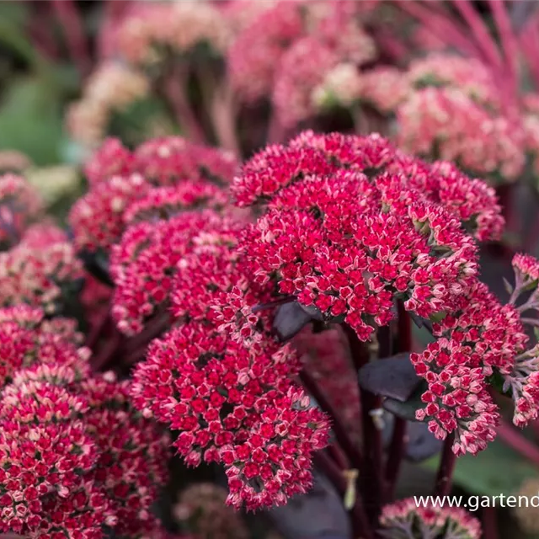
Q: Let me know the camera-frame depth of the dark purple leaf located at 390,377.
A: ~36.8 cm
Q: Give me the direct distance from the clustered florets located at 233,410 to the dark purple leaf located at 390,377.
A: ~5.3 cm
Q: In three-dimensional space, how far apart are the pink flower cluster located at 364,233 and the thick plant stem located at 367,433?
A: ~8.7 cm
